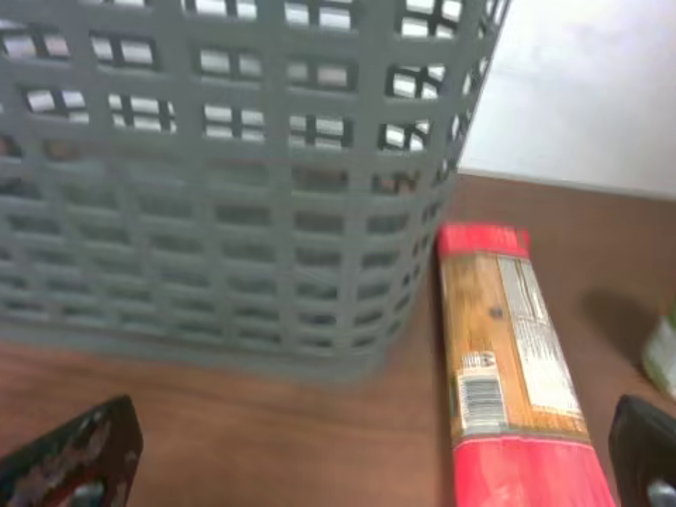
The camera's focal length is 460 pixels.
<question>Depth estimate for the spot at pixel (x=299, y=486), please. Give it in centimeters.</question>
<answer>about 26.1 cm</answer>
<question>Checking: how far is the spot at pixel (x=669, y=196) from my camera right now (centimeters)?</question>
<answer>about 58.2 cm</answer>
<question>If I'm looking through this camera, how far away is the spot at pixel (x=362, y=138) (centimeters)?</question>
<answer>about 18.5 cm</answer>
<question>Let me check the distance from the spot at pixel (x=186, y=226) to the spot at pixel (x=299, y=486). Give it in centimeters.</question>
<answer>about 15.8 cm</answer>
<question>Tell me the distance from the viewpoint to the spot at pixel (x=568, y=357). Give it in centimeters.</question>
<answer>about 34.6 cm</answer>
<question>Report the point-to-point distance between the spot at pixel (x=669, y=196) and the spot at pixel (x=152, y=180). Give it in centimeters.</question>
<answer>about 65.2 cm</answer>
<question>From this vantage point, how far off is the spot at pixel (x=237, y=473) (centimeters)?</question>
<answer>about 26.7 cm</answer>
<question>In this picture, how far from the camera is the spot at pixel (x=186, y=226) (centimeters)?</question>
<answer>about 23.1 cm</answer>
